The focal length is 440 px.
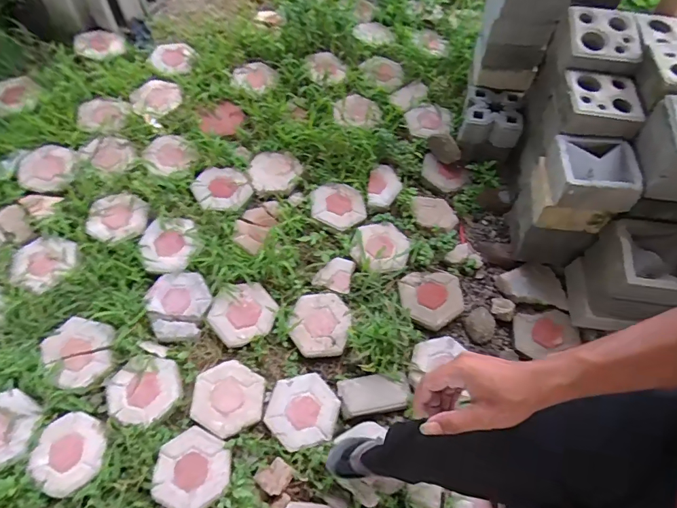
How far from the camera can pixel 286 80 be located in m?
1.764

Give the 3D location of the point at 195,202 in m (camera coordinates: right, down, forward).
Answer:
(-0.500, -0.181, 1.533)

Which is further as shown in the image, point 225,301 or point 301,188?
point 301,188

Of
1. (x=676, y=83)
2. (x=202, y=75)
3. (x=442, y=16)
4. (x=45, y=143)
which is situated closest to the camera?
(x=676, y=83)

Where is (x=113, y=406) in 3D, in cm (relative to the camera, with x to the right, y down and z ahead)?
(-64.5, 43.7, 126.0)

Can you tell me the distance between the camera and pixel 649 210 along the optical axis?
1242mm

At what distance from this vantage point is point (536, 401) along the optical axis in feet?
1.421

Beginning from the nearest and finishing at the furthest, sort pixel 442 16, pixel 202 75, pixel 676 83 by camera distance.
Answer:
pixel 676 83, pixel 202 75, pixel 442 16

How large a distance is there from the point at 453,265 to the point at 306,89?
90.2cm

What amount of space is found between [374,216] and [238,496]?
3.187 ft

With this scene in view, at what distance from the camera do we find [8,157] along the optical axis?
154.4 centimetres

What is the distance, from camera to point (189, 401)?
1287mm

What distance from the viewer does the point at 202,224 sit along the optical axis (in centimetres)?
150.3

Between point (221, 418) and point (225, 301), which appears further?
point (225, 301)

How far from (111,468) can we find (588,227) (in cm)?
152.8

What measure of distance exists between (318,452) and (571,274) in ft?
3.211

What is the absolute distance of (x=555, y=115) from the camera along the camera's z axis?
1.362 m

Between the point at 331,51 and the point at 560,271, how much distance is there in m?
1.242

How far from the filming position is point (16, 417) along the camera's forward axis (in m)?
1.232

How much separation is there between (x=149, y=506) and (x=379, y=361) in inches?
28.87

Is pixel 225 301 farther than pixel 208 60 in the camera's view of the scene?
No

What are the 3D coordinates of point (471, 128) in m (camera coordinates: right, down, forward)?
(0.495, -0.466, 1.631)

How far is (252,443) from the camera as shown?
4.084 feet
